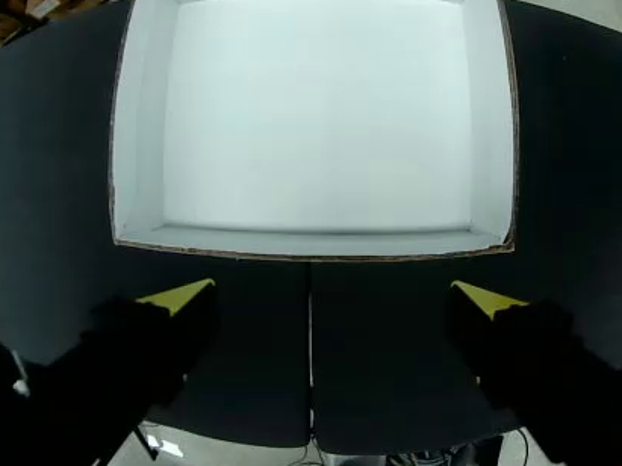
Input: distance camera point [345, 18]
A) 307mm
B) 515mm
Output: A) 307mm
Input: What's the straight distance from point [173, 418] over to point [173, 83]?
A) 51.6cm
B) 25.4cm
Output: A) 51.6cm
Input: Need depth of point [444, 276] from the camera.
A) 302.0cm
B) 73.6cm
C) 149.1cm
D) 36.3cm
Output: D) 36.3cm
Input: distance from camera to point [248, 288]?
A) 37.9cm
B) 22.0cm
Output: A) 37.9cm
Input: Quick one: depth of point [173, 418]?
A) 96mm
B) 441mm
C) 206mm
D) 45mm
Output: B) 441mm
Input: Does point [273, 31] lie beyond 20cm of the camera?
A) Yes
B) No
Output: A) Yes
